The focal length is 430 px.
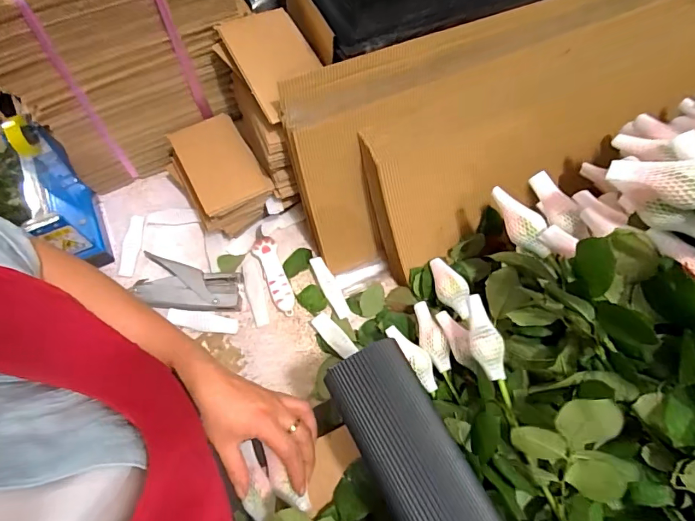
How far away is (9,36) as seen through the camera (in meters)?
0.413

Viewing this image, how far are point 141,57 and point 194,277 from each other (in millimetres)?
275

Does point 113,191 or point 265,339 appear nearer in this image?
point 265,339

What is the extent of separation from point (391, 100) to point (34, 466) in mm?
437

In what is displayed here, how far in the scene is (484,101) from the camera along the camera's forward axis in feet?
1.684

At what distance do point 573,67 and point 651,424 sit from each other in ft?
1.322

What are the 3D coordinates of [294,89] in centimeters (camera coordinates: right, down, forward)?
(-5.6, -17.7, 44.6)

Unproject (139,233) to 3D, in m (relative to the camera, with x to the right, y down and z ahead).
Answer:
(-0.300, -0.039, 0.605)

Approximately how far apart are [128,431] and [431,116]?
1.433 ft

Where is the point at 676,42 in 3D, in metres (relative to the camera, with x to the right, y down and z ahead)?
(0.399, -0.265, 0.557)

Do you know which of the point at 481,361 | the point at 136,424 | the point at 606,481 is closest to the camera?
the point at 136,424

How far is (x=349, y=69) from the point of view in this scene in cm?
46.1

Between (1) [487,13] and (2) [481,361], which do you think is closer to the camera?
(2) [481,361]

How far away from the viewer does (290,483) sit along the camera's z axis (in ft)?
1.309

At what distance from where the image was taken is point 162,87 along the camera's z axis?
54.5cm

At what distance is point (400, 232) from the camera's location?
0.535 m

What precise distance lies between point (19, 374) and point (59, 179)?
1.743ft

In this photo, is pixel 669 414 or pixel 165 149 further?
pixel 165 149

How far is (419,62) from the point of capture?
0.486m

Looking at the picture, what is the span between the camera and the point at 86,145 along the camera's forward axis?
55.4 centimetres

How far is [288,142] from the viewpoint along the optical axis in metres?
0.490

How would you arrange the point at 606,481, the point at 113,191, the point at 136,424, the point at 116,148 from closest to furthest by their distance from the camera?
the point at 136,424 < the point at 606,481 < the point at 116,148 < the point at 113,191

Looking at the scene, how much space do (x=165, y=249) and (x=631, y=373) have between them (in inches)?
21.97
